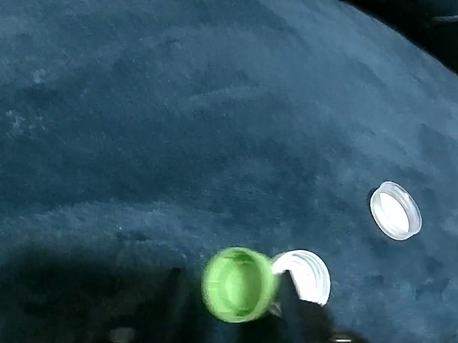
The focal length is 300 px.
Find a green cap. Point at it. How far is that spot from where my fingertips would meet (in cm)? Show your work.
Where the fingertips would meet: pixel (235, 281), depth ≈ 13.1 cm
Green cap: pixel (240, 283), depth ≈ 11.9 cm
Ahead = object depth − fingertip depth = 11.9 − 13.1 = -1.2 cm
Right of the fingertips ≈ 0.2 cm
Down from the fingertips ≈ -0.2 cm
Distance = √(ahead² + right² + down²) = √((-1.2)² + 0.2² + (-0.2)²) = 1.2 cm
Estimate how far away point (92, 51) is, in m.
0.162
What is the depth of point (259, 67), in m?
0.208
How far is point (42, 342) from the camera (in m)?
0.089
